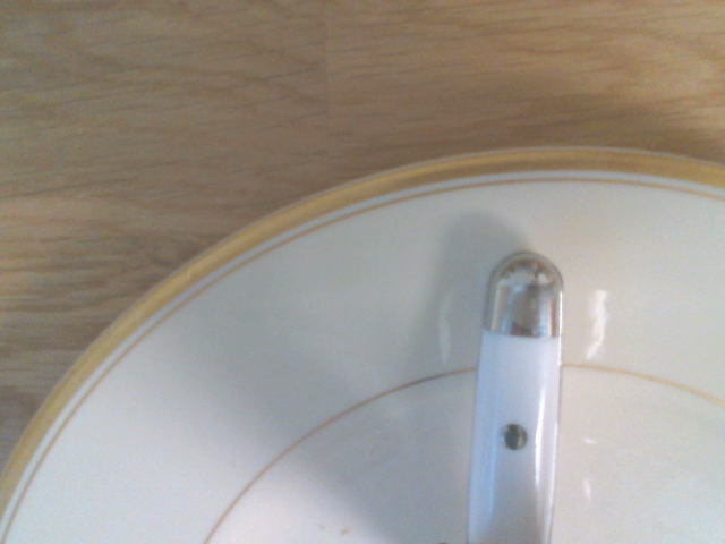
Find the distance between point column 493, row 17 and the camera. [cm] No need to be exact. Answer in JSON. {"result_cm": 15}
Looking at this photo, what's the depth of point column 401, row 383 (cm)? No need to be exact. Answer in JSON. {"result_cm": 14}
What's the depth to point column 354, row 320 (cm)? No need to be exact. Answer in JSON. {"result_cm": 14}
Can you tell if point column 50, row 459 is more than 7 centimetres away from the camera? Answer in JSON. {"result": true}
